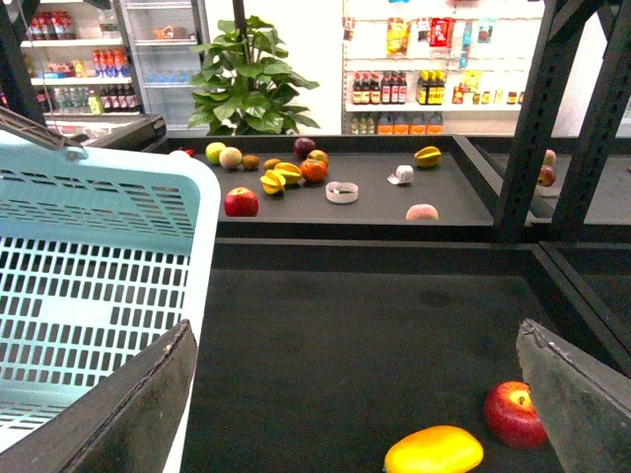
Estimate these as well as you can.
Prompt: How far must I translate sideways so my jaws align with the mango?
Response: That's 13.0 centimeters right.

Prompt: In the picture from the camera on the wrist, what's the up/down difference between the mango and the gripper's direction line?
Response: It's 37.4 centimeters down.

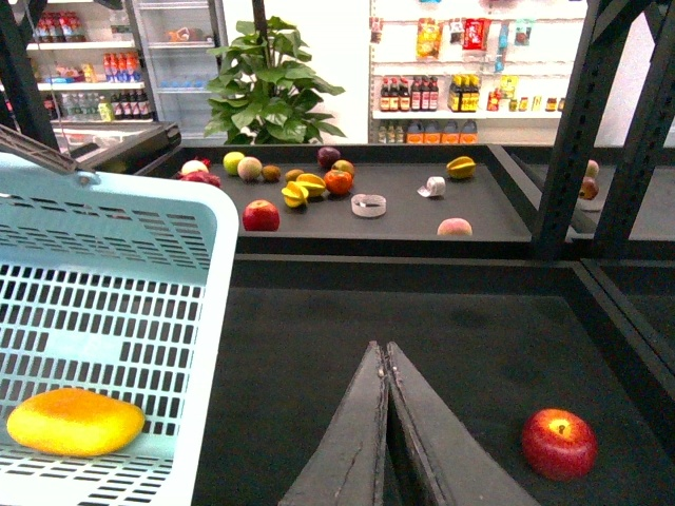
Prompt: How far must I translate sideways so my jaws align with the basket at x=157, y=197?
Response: That's 15.6 centimeters left.

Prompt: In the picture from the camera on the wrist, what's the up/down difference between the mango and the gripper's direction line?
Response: It's 26.8 centimeters down.

